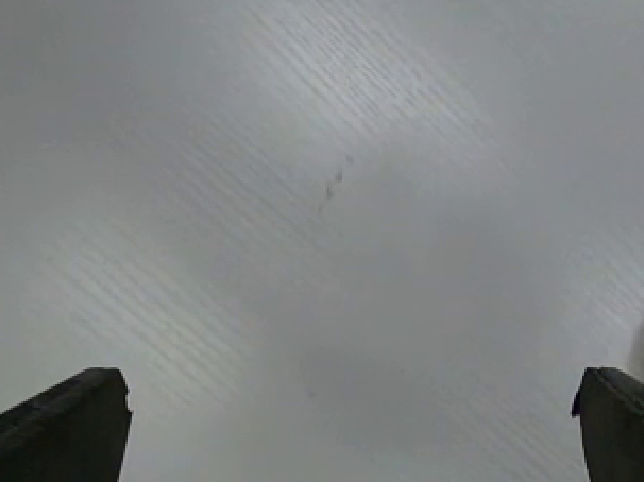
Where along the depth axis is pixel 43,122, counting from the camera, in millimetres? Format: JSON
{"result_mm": 351}

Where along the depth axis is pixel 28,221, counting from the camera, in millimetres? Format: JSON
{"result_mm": 355}

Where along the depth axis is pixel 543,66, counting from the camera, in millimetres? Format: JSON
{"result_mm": 335}

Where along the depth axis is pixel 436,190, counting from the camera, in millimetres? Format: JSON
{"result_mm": 342}

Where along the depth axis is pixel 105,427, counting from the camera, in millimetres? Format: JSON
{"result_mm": 141}

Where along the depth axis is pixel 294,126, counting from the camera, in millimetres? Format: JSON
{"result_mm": 344}

